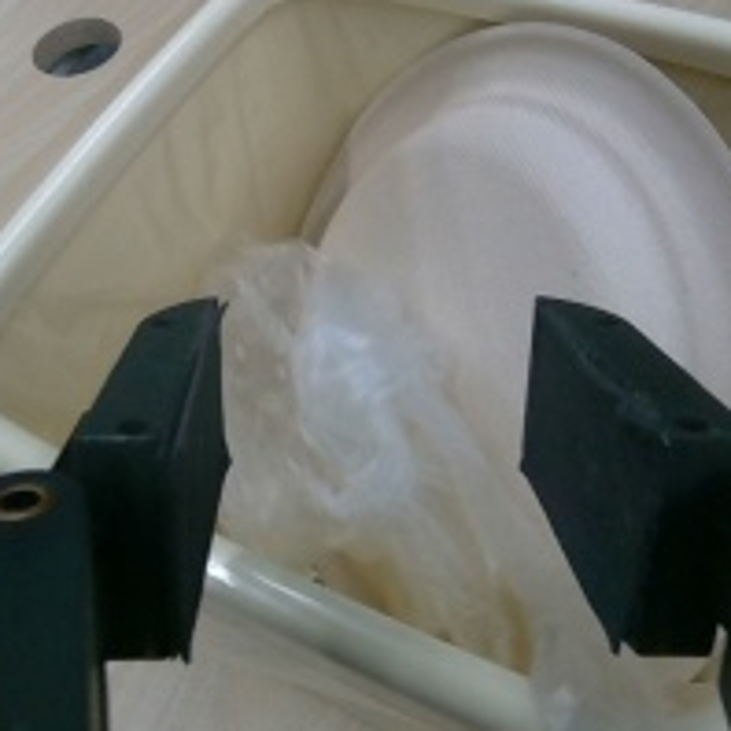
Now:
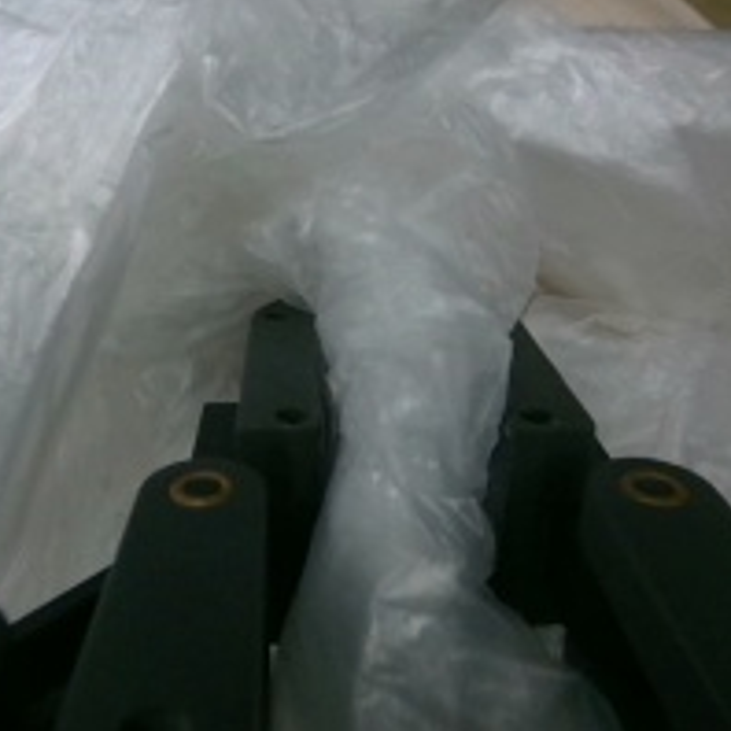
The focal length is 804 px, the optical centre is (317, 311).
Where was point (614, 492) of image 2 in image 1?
on the gripper
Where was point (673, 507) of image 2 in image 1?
on the gripper
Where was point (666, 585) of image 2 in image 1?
on the gripper
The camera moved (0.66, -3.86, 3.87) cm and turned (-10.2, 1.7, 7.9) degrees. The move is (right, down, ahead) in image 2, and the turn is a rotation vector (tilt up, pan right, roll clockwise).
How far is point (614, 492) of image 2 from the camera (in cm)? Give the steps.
Match in image 1: it moves with the camera, so can't triangulate
Depth by eye ≈ 7.1 cm
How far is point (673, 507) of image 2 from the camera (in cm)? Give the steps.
Match in image 1: it moves with the camera, so can't triangulate
Depth by eye ≈ 6.9 cm
